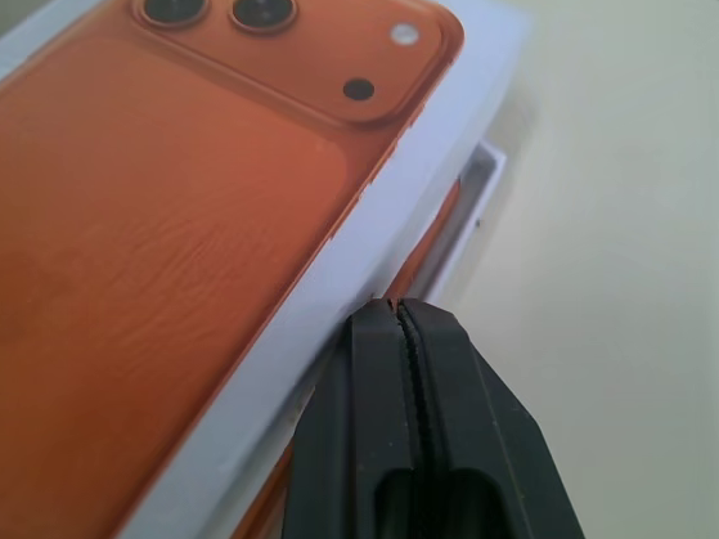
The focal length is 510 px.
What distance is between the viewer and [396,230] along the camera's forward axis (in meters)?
0.090

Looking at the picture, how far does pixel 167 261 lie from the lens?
8.5 cm

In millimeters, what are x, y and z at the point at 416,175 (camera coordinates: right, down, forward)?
(11, -18, 96)

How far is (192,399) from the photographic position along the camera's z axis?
75 millimetres

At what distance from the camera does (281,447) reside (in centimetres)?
8.1

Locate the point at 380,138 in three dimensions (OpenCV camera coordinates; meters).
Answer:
(0.004, -0.025, 0.099)

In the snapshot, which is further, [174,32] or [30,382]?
[174,32]

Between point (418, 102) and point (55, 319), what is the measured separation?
77mm

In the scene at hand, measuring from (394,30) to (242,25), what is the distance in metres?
0.033

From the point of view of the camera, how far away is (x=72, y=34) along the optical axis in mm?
106

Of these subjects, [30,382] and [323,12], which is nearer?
[30,382]

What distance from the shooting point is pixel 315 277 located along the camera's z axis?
0.085m

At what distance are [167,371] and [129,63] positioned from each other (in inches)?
2.57

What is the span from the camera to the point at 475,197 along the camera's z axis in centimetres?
12.6

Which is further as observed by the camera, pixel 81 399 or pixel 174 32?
pixel 174 32

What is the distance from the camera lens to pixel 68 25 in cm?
10.7
